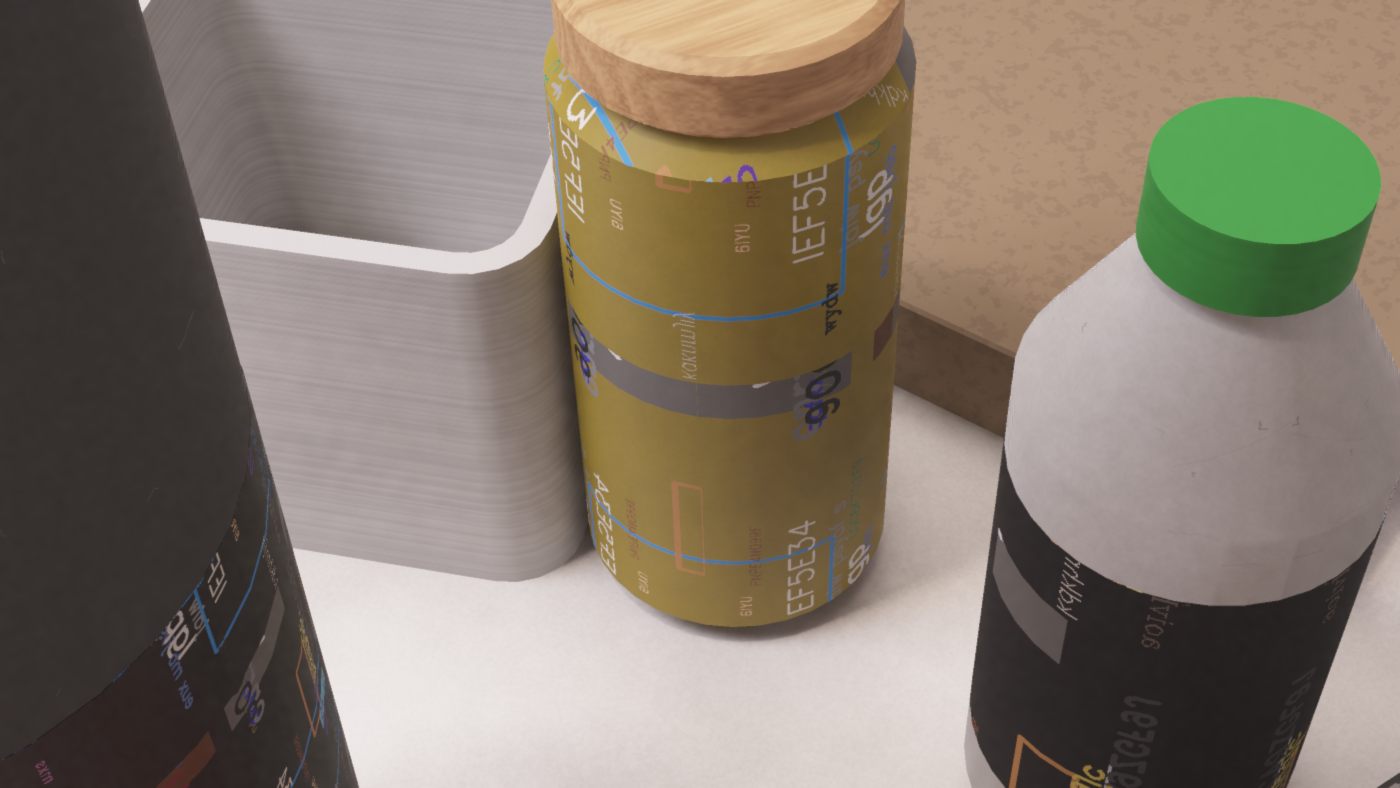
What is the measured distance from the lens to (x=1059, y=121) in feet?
1.470

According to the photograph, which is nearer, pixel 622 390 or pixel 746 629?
pixel 622 390

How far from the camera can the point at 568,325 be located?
1.188 ft

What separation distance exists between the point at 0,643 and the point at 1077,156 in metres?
0.311

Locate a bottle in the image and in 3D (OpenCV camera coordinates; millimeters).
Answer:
(1191, 472), at (67, 11, 269)

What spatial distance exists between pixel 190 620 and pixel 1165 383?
0.136 meters

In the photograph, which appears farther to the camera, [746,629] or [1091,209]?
[1091,209]

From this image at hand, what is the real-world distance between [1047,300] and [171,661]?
0.819ft

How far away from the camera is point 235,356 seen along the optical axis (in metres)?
0.211

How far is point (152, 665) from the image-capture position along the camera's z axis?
19.5cm

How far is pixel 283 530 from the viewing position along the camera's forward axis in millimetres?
229

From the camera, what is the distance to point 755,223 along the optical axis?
0.302m

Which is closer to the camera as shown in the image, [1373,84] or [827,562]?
[827,562]

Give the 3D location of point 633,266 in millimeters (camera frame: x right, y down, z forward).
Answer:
(-11, -20, 314)

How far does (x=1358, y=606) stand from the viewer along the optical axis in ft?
1.261

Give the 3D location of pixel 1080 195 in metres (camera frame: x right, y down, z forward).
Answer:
(0.084, -0.044, 0.430)

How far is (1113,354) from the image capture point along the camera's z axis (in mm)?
273

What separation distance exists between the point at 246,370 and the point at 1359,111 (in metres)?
0.257
